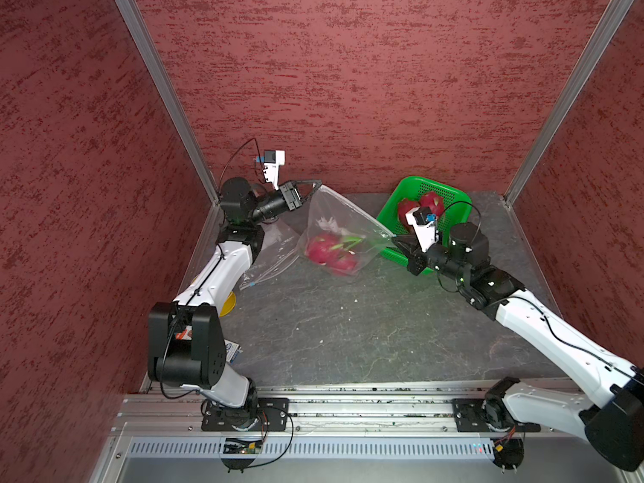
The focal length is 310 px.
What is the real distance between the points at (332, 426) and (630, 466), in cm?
55.8
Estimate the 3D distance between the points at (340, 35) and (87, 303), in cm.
86.7
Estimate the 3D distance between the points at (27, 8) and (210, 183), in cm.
69.5
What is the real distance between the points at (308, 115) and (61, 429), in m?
0.95
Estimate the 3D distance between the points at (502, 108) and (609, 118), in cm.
27.7
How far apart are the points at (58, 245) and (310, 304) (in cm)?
60.0
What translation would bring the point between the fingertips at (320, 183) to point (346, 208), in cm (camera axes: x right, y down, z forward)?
6.3, 6.0, 1.2
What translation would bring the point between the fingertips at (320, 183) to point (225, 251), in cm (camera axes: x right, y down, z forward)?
-16.5, 15.1, -15.4
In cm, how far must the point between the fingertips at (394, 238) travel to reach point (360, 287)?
29.0
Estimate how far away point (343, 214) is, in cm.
75.6
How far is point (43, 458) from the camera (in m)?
0.57
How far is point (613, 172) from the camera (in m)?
0.79
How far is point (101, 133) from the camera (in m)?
0.70
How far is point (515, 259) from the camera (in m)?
1.06
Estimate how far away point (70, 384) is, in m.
0.63
